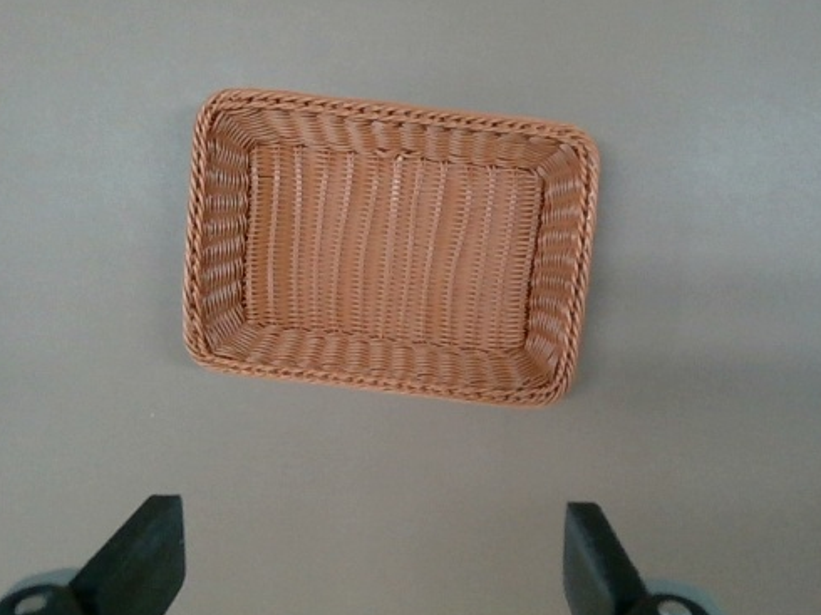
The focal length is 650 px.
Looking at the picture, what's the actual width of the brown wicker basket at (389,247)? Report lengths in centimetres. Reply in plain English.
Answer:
roughly 24.2 centimeters
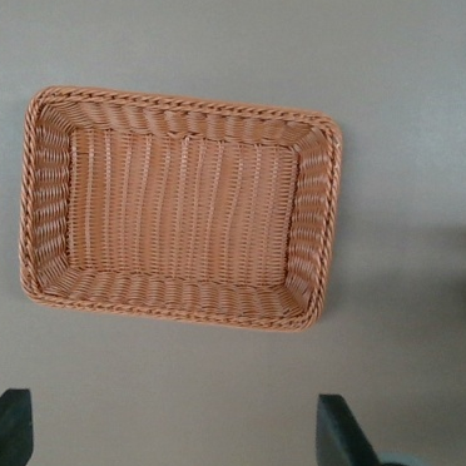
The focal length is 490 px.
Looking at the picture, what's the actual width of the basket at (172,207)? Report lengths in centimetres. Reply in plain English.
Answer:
roughly 24.2 centimeters
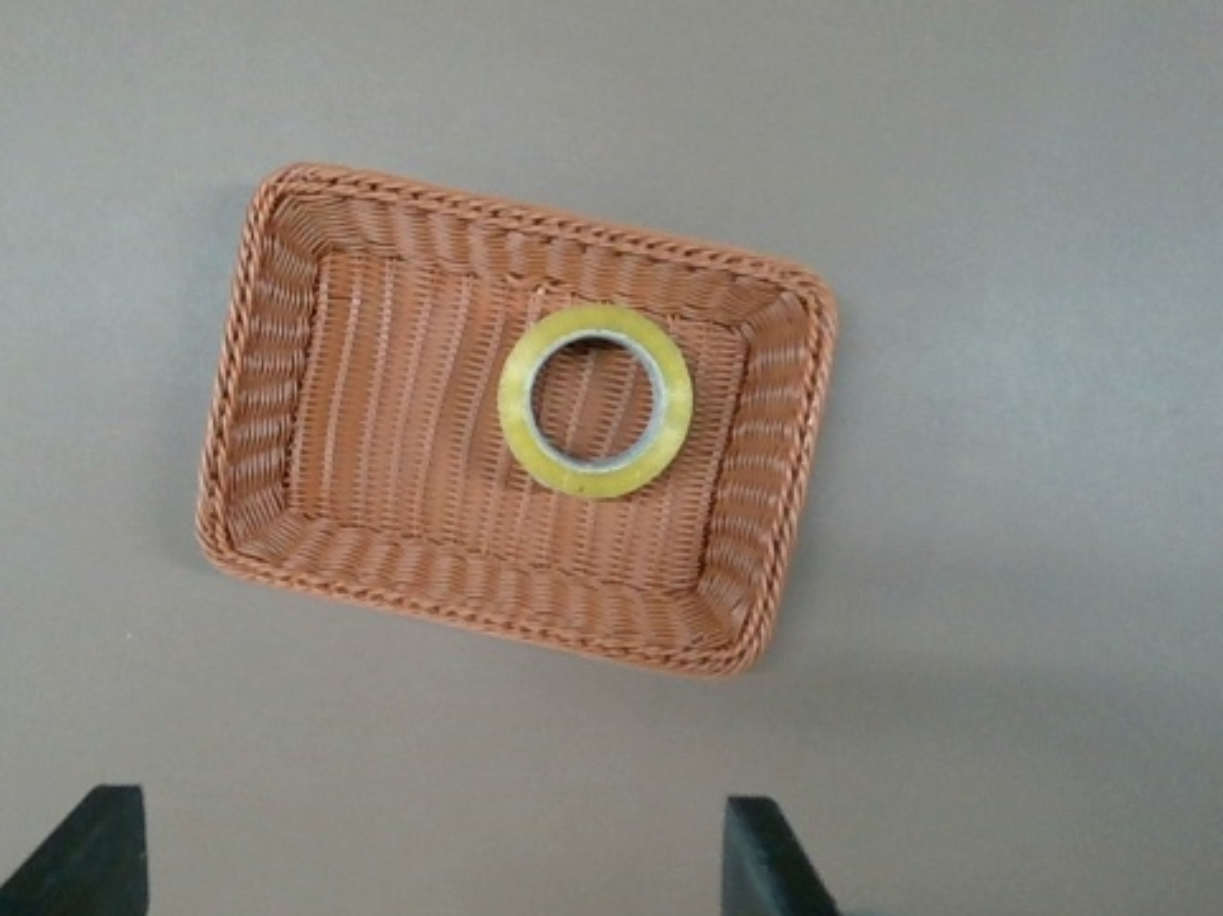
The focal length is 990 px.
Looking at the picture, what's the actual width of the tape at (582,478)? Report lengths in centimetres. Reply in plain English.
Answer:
roughly 11.2 centimeters
